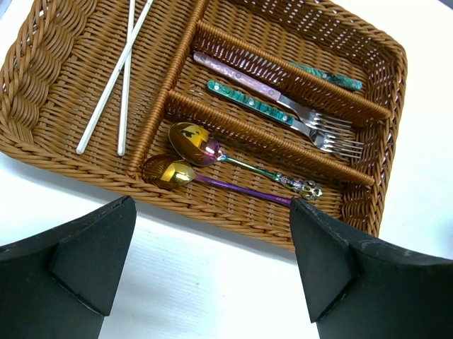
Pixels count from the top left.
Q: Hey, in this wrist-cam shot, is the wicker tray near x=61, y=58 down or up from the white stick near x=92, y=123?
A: up
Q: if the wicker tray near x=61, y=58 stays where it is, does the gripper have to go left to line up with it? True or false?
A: true
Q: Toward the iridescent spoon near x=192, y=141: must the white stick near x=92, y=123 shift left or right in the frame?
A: right
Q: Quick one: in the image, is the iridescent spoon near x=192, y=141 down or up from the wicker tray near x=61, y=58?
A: down
